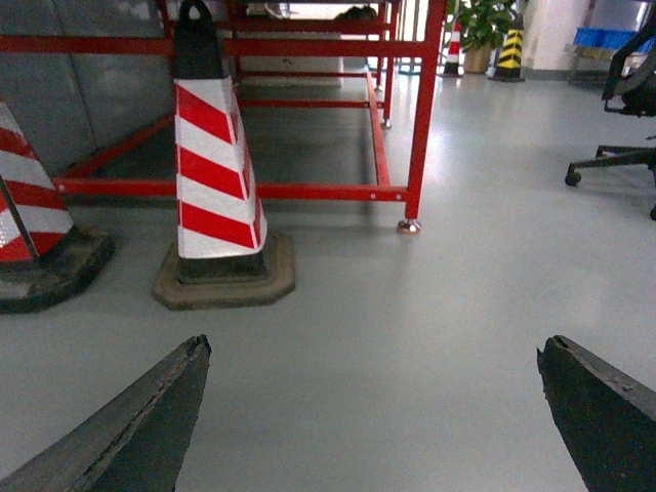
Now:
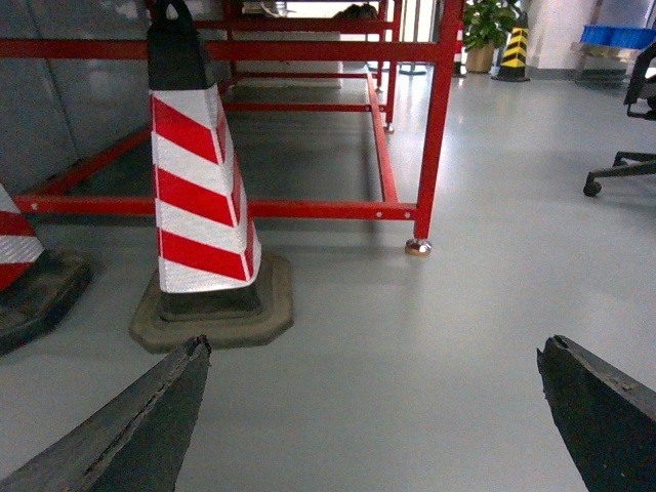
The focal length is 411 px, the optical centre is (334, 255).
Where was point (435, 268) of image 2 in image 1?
[424, 245]
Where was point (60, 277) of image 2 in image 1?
[89, 247]
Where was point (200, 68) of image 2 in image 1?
[217, 60]
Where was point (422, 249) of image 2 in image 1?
[412, 228]
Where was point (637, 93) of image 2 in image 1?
[612, 89]
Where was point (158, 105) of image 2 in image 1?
[181, 91]
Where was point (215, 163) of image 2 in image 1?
[229, 143]
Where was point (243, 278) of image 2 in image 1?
[252, 246]
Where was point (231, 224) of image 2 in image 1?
[242, 198]
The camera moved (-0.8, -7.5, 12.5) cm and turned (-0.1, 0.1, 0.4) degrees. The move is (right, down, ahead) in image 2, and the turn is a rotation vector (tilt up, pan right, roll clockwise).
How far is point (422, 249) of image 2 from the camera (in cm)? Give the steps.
In image 1: (412, 228)
Lens distortion: small
With the camera's turn undone = (412, 228) rotated by (0.1, -0.1, -0.4) degrees = (411, 227)
Disparity in y = 227 - 249 = -22 px
Pixels from centre = 227 - 255 = -28 px
Depth = (focal length * move down - pixels from centre * move ahead) / disparity = (411 * (-7.5) - (-28) * 12.5) / (-22) = (-3082.5 - (-350)) / (-22) = -2732.5 / (-22) = 124.2 cm
